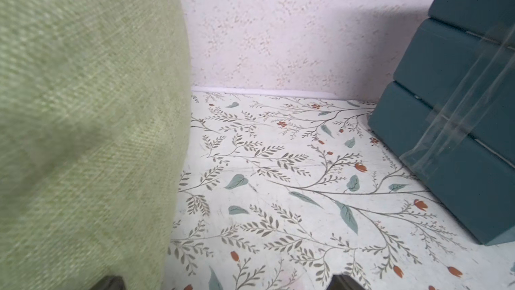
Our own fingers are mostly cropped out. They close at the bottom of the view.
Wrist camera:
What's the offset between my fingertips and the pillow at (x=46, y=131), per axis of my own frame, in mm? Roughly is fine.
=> Left 62 mm, then up 61 mm, then forward 9 mm
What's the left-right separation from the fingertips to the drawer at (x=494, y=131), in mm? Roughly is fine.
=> Right 260 mm
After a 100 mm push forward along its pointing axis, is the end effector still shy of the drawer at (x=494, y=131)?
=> Yes
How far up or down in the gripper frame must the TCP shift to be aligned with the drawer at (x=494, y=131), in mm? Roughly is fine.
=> Up 7 mm
